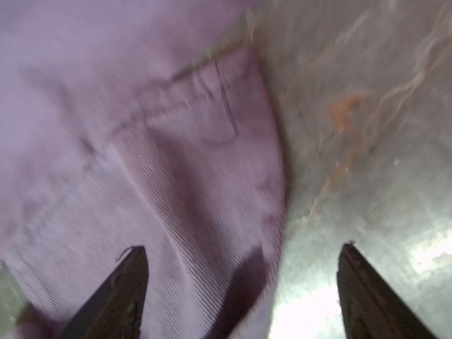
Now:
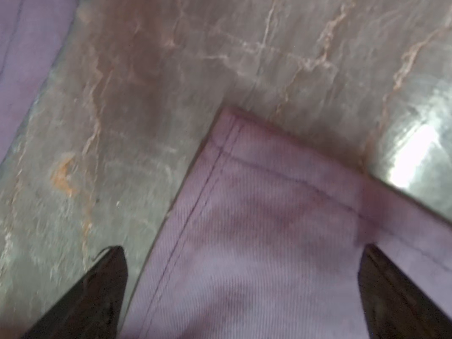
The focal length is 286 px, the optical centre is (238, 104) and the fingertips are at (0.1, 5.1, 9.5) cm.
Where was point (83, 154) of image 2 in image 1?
[383, 97]
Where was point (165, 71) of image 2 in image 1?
out of view
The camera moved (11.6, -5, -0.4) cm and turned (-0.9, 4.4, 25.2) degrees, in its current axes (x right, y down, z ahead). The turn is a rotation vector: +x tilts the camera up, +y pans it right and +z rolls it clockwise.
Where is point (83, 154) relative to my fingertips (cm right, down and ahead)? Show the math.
Match in image 1: (383, 97)
Lens distortion: small
With the camera's turn undone = (383, 97) rotated by (0.9, -4.4, -25.2) degrees = (340, 38)
Parallax in x = 340 − 83 = 257 px
Pixels from centre = 340 − 238 = 102 px
Depth = (focal length × move right − pixels from centre × move ahead) / parallax = (286 × 11.6 − 102 × (-0.4)) / 257 = (3317.6 − (-40.8)) / 257 = 3358.4 / 257 = 13.1 cm
Right of the camera ≈ -7.1 cm
Down from the camera ≈ 2.1 cm
Offset = (right, down, depth) − fingertips = (-7.1, 2.1, 13.1) − (0.1, 5.1, 9.5) = (-7.2, -3.0, 3.6) cm
If I closed now, would that point be between the fingertips? no
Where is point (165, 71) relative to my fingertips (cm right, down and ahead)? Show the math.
Match in image 1: out of view, so can't triangulate
Depth by eye ≈ 11.5 cm
Right of the camera = (x − centre x) × depth / focal length = (165 − 238) × 11.5 / 286 = -2.9 cm
Down from the camera = (y − centre y) × depth / focal length = (71 − 104) × 11.5 / 286 = -1.3 cm
Offset = (right, down, depth) − fingertips = (-2.9, -1.3, 11.5) − (0.1, 5.1, 9.5) = (-3.0, -6.4, 2.0) cm
If I closed now, would that point be between the fingertips? no
